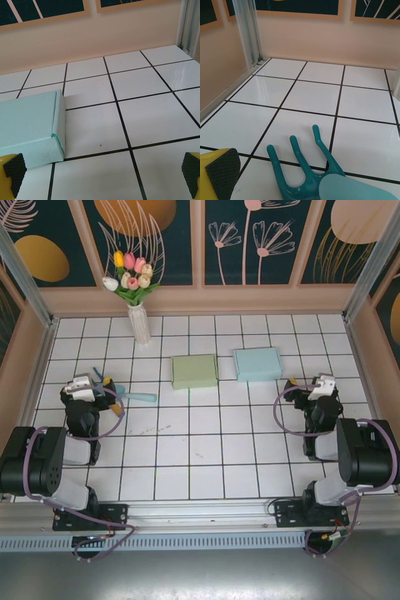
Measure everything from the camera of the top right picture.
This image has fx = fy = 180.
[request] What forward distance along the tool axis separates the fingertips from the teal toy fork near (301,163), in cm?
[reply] Roughly 8.8 cm ahead of the tips.
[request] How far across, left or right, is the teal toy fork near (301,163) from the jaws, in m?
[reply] For the teal toy fork near (301,163): 0.028 m to the left.
